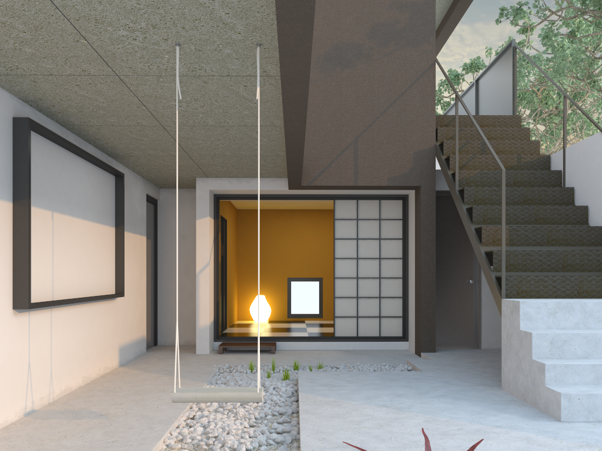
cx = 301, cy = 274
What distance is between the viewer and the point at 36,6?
232 centimetres

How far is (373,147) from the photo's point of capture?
20.1 feet

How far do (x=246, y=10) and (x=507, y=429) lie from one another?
2.69 metres

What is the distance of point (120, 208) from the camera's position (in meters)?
5.38

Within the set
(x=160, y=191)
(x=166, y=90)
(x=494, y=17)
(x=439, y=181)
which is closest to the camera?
(x=166, y=90)

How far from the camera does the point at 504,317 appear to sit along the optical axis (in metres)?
4.14

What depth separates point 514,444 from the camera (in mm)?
2832

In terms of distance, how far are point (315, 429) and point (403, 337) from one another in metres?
4.01

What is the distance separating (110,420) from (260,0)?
275cm

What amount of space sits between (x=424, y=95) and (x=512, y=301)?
10.4 feet

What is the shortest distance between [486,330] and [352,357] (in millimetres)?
1749

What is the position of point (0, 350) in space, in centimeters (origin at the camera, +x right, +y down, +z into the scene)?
(-192, 48, 332)

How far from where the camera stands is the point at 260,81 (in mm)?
3213

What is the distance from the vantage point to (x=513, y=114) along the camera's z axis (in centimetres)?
665

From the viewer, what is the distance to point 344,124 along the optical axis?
6.14m

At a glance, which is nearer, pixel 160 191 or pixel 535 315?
pixel 535 315

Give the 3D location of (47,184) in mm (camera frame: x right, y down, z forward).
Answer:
(-1906, -677, 3910)

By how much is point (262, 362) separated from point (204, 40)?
3.83 metres

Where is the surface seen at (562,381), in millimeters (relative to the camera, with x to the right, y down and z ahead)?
(1748, 718, 3465)

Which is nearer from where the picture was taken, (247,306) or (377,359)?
(377,359)

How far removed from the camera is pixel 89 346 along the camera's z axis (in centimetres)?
474

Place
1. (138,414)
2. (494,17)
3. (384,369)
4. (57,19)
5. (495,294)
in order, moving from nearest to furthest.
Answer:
(57,19), (138,414), (495,294), (384,369), (494,17)
